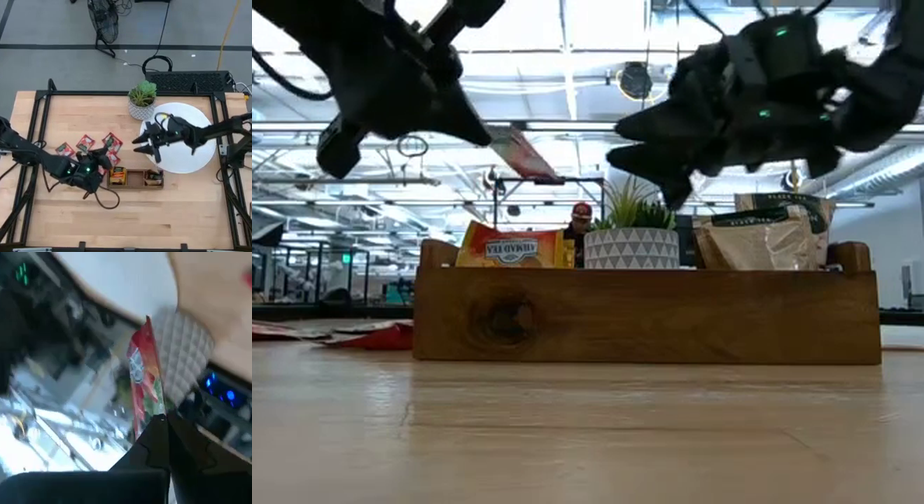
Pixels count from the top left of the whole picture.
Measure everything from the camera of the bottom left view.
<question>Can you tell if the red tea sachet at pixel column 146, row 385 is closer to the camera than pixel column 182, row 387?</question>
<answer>yes</answer>
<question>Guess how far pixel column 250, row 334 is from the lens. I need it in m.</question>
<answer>0.295 meters</answer>
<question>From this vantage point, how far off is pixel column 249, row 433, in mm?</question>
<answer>2469 millimeters</answer>
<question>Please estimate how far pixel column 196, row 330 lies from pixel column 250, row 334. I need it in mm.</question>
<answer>85 millimeters</answer>
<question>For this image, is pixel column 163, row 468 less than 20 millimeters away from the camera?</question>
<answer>no</answer>
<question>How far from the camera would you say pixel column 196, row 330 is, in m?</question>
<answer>0.359 meters</answer>
